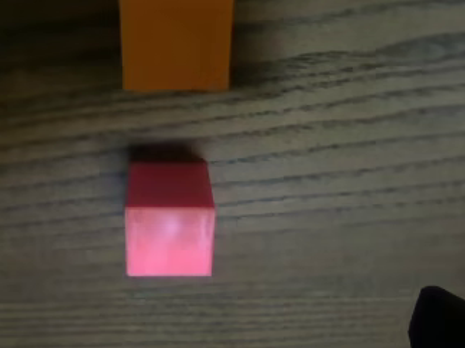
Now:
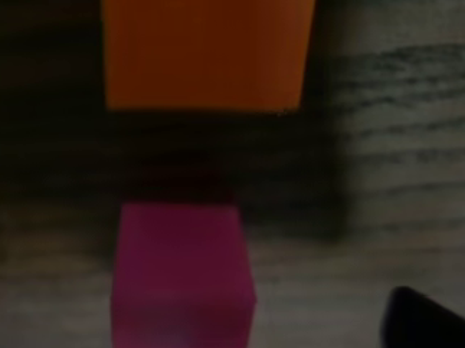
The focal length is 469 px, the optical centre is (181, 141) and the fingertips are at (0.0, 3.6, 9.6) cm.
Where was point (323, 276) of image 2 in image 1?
[269, 213]
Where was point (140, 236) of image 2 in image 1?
[143, 178]
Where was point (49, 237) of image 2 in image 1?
[81, 188]
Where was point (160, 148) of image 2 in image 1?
[154, 124]
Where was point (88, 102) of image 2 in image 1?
[107, 95]
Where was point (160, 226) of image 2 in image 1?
[156, 174]
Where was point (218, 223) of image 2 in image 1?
[193, 170]
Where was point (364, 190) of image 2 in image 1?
[291, 149]
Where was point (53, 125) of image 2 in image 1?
[85, 110]
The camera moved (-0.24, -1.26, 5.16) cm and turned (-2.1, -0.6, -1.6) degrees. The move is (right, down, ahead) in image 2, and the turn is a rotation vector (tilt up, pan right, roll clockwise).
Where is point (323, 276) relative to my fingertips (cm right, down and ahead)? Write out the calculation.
In image 1: (269, 213)
Lens distortion: small
Without the rotation = (269, 213) rotated by (2.1, 0.6, 1.6) degrees = (272, 198)
Shift in y = 198 - 276 = -78 px
Pixels from centre = 198 - 141 = 57 px
Depth = (focal length * move down - pixels from centre * move ahead) / shift = (469 * (-1.26) - 57 * 5.16) / (-78) = (-590.94 - 294.12) / (-78) = -885.06 / (-78) = 11.3 cm
Right of the camera = (x - centre x) * depth / focal length = (323 - 181) * 11.3 / 469 = 3.4 cm
Down from the camera = (y - centre y) * depth / focal length = (276 - 141) * 11.3 / 469 = 3.3 cm
From the fingertips = (right, down, depth) - fingertips = (3.4, 3.3, 11.3) - (0.0, 3.6, 9.6) = (3.4, -0.3, 1.7) cm
Between the fingers? no
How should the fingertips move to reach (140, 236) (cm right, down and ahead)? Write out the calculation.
In image 1: (143, 178)
Lens distortion: small
Without the rotation = (143, 178) rotated by (2.1, 0.6, 1.6) degrees = (147, 160)
Shift in y = 160 - 236 = -76 px
Pixels from centre = 160 - 141 = 19 px
Depth = (focal length * move down - pixels from centre * move ahead) / shift = (469 * (-1.26) - 19 * 5.16) / (-76) = (-590.94 - 98.04) / (-76) = -688.98 / (-76) = 9.1 cm
Right of the camera = (x - centre x) * depth / focal length = (140 - 181) * 9.1 / 469 = -0.8 cm
Down from the camera = (y - centre y) * depth / focal length = (236 - 141) * 9.1 / 469 = 1.8 cm
From the fingertips = (right, down, depth) - fingertips = (-0.8, 1.8, 9.1) - (0.0, 3.6, 9.6) = (-0.8, -1.8, -0.5) cm
Between the fingers? no
